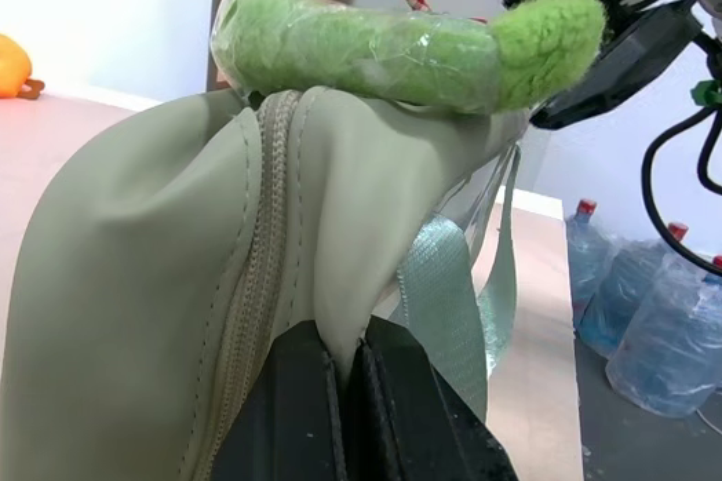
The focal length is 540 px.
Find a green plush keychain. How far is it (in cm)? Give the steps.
Position in the image: (281, 37)
Edges: (211, 44), (594, 55)
Span in pixels = √((594 - 211)² + (55 - 44)²) = 383 px
Real span ≈ 7.9 cm
Depth = focal length × real span / span in pixels = 540 × 7.9 / 383 = 11.1 cm
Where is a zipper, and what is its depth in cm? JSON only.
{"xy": [248, 334], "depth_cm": 10.1}
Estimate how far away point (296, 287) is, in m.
0.096
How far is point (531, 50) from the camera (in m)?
0.094
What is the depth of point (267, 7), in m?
0.114
